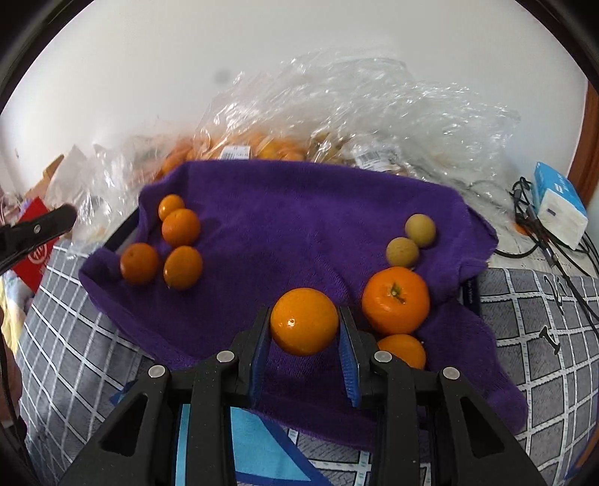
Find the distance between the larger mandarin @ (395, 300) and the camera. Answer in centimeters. 11.4cm
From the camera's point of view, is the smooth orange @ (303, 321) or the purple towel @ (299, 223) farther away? The purple towel
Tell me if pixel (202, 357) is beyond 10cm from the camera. Yes
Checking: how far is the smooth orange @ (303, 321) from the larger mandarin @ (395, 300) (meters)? 0.052m
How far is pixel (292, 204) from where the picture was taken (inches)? 8.9in
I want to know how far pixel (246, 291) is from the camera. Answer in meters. 0.164m
